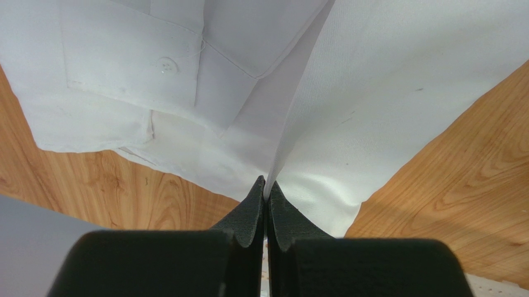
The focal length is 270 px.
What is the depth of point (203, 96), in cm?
16.9
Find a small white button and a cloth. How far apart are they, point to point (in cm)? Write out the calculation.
Small white button: at (167, 66), depth ≈ 15.8 cm
Cloth: at (316, 111), depth ≈ 15.4 cm
Offset across the image ≈ 9.1 cm
Depth offset = 15.8 - 15.4 = 0.4 cm
Total distance = √(offset across the image² + depth offset²) = √(9.1² + 0.4²) = 9.1 cm
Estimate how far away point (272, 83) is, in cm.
15.8
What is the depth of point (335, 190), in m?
0.199
